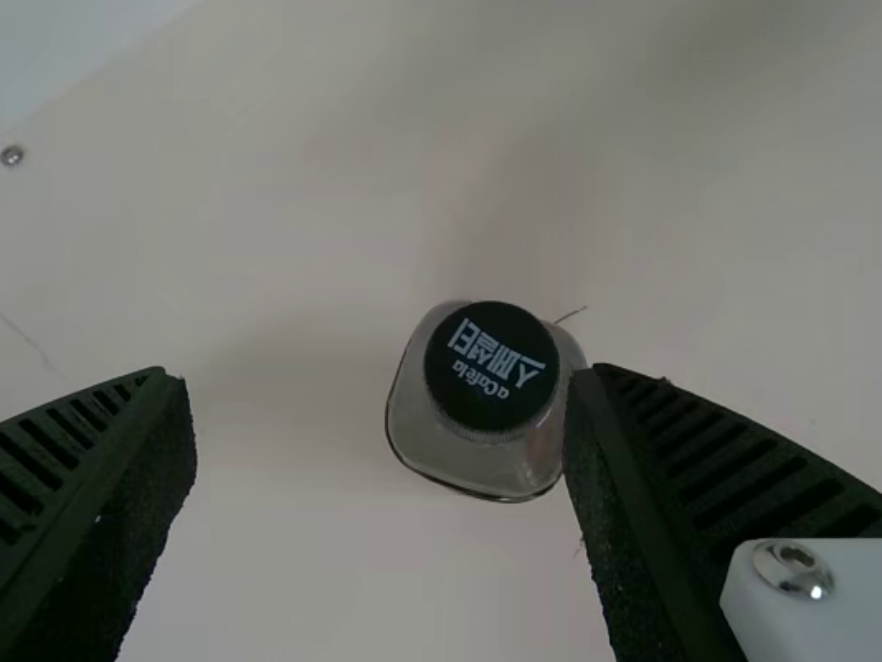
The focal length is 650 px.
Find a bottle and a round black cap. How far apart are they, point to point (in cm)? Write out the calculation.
Bottle: pixel (474, 415), depth ≈ 17.7 cm
Round black cap: pixel (493, 360), depth ≈ 18.0 cm
Difference in the image plane ≈ 1.6 cm
Depth difference = 18.0 - 17.7 = 0.3 cm
Straight-line distance = √(difference in the image plane² + depth difference²) = √(1.6² + 0.3²) = 1.6 cm
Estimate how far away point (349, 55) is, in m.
0.409
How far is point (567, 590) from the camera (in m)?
0.315
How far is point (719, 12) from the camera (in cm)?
39.9
